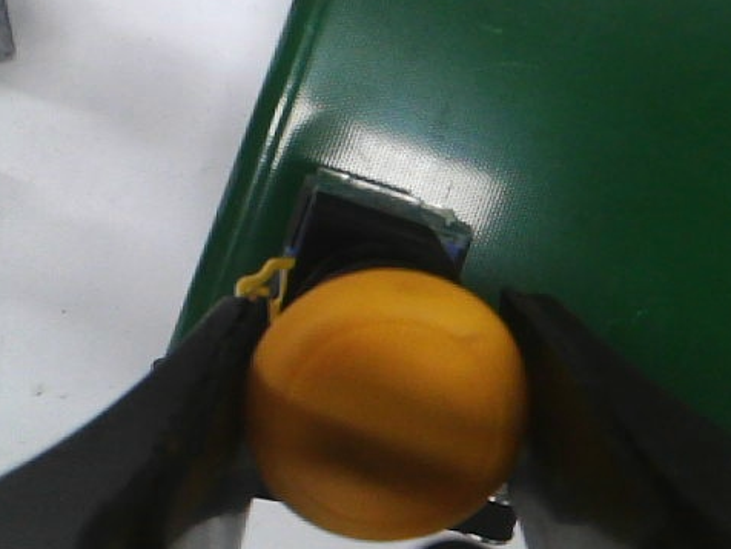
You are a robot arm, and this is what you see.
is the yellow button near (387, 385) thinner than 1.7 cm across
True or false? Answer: False
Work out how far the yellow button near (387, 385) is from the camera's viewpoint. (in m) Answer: 0.098 m
